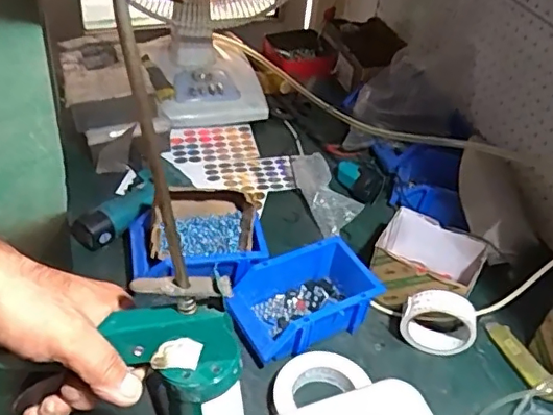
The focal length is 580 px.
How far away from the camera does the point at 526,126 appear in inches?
38.53

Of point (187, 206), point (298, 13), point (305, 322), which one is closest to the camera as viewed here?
point (305, 322)

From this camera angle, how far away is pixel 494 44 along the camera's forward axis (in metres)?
1.032

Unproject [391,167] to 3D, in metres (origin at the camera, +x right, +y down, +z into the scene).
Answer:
(0.209, -0.073, 1.057)

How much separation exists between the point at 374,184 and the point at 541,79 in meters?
0.313

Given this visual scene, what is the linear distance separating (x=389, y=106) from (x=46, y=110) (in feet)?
5.298

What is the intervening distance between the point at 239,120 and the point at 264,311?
444mm

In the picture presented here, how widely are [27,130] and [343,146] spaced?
1523mm

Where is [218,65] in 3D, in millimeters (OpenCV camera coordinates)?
(-118, -291, 1189)

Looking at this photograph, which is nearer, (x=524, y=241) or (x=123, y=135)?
(x=524, y=241)

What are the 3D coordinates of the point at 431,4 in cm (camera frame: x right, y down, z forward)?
(31.7, -41.5, 119.1)

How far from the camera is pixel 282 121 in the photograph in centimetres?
116.6

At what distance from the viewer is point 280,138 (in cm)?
113.7

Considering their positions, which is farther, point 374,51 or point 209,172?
point 374,51

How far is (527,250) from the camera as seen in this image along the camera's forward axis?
2.915 feet

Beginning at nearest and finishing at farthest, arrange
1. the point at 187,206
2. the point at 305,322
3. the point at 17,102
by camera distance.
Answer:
1. the point at 305,322
2. the point at 187,206
3. the point at 17,102

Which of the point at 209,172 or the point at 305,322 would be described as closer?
the point at 305,322

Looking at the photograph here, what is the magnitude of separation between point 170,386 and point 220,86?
826 millimetres

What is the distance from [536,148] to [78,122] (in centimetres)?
77.1

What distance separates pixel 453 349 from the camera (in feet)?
2.575

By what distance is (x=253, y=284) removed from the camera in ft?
2.609

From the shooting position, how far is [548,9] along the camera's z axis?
35.64 inches

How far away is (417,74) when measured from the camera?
1.109 m
